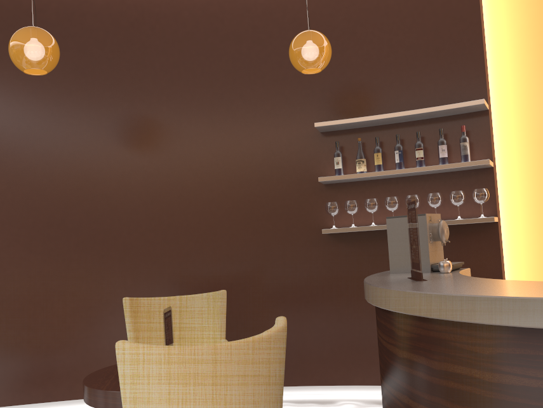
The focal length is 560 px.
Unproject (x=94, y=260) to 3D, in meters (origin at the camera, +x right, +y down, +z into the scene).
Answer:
(-1.54, 0.49, 4.91)

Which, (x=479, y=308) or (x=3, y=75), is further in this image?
(x=3, y=75)

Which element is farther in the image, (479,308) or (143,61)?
(143,61)

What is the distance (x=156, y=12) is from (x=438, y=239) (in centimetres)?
329

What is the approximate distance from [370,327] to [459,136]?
1.70 m

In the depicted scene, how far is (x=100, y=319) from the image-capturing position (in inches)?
192

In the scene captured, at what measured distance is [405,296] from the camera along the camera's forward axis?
231 cm

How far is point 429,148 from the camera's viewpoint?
4.53 metres

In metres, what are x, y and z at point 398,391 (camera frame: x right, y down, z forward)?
(0.58, 0.85, 2.53)

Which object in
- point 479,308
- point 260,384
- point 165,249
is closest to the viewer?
point 479,308

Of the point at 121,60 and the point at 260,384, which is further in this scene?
the point at 121,60

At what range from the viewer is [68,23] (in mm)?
5043

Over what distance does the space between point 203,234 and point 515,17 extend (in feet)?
11.0

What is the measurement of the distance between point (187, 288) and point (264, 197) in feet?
3.40

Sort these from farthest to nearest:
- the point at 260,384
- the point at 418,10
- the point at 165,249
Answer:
1. the point at 165,249
2. the point at 418,10
3. the point at 260,384

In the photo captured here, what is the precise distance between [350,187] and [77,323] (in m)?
2.62

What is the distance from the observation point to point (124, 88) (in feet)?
16.5

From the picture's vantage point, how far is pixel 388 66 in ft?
15.3

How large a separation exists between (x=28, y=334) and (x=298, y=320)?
231cm

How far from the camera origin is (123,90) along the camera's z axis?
198 inches

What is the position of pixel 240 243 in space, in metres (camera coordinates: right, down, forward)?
(-0.27, 0.34, 4.89)

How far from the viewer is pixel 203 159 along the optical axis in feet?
16.3

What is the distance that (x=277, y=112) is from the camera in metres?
4.91
